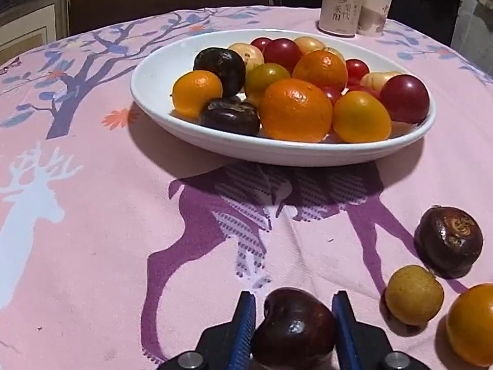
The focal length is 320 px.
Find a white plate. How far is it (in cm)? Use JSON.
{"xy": [156, 74], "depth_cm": 23.1}
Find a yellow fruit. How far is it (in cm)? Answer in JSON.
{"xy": [414, 296], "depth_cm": 12.9}
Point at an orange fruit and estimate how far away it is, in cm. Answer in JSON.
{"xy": [295, 111], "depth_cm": 17.8}
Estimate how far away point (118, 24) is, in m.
0.426
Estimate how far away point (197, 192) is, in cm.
17.9
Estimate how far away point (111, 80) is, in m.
0.268
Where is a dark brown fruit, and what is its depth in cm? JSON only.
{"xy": [295, 335], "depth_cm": 10.2}
